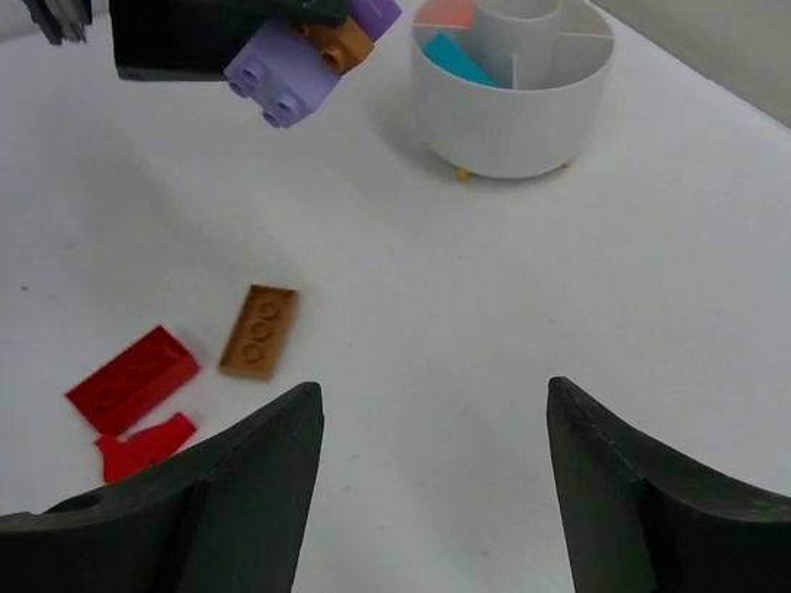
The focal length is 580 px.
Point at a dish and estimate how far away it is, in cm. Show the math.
Location: (518, 127)
Opposite edges: (412, 77), (607, 77)
Size in the image = 607 − 412 = 195 px
Real size ≈ 13.6 cm
Depth = focal length × real size / size in the image = 580 × 13.6 / 195 = 40.5 cm
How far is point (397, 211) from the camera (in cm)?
43.6
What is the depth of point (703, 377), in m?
0.37
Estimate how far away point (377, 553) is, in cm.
30.1
